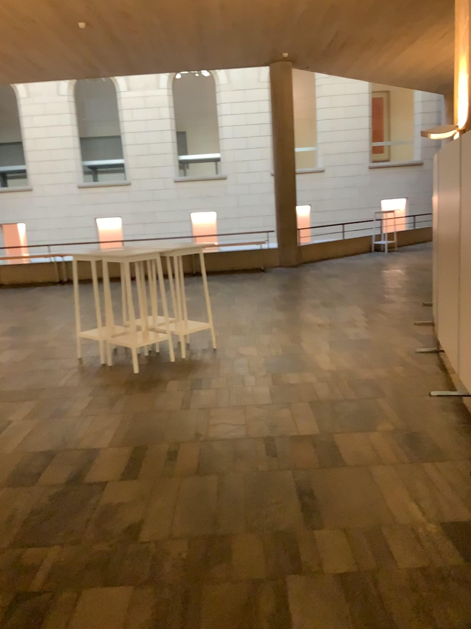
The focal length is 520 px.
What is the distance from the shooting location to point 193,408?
161 inches

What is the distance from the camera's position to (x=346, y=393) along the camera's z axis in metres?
4.21

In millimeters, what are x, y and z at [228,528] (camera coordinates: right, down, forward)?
(-31, 1069, 2541)

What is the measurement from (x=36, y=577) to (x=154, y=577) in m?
0.52

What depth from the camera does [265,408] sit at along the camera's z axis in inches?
158

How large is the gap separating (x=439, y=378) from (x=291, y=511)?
7.36ft

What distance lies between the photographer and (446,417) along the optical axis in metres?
3.61

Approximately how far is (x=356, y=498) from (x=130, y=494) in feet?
4.01

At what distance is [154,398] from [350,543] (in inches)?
92.0

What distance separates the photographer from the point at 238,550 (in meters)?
2.38

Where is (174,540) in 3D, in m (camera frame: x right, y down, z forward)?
(-0.28, 1.10, 2.47)

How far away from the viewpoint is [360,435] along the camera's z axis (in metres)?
3.46

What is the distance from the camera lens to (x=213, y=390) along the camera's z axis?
4.46 meters

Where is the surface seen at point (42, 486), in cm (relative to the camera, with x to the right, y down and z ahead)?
(-112, 104, 304)

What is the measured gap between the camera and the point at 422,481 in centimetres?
285

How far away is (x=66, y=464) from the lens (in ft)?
10.8

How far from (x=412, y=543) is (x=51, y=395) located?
3.26 m
